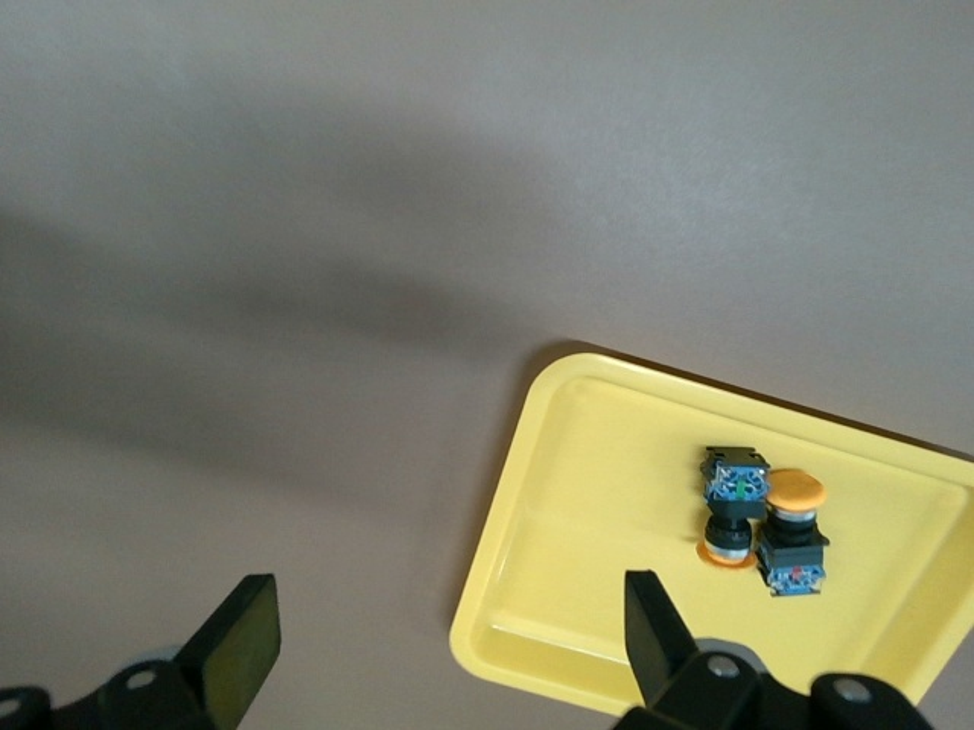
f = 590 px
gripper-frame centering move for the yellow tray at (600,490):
right 9 cm / down 5 cm
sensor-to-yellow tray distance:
41 cm
